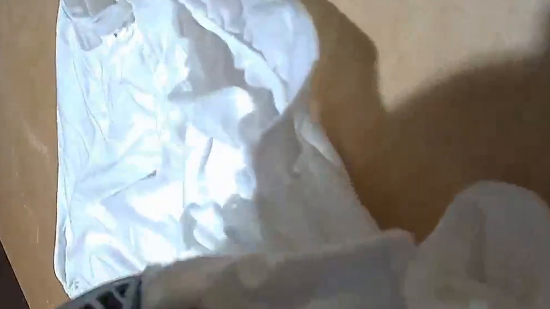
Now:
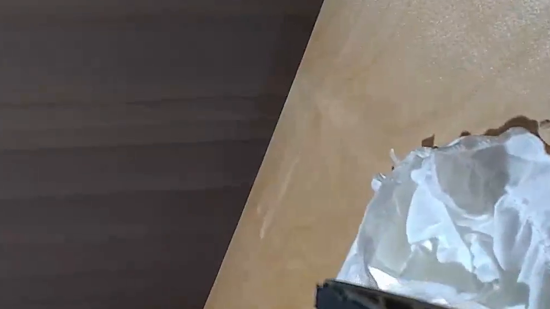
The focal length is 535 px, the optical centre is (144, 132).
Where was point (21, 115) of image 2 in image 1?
out of view
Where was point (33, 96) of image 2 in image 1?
out of view
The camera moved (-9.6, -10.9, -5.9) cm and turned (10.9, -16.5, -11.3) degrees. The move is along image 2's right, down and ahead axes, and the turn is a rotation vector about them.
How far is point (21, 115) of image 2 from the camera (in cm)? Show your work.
Match in image 1: out of view, so can't triangulate
Depth by eye ≈ 112.5 cm
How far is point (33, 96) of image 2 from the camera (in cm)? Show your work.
Match in image 1: out of view, so can't triangulate
Depth by eye ≈ 109.3 cm
